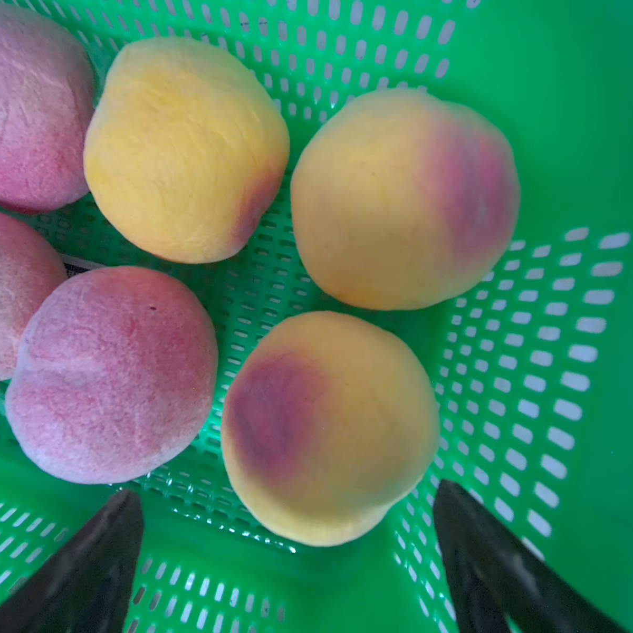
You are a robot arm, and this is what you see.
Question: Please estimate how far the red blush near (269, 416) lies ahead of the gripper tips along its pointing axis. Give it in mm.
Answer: 22 mm.

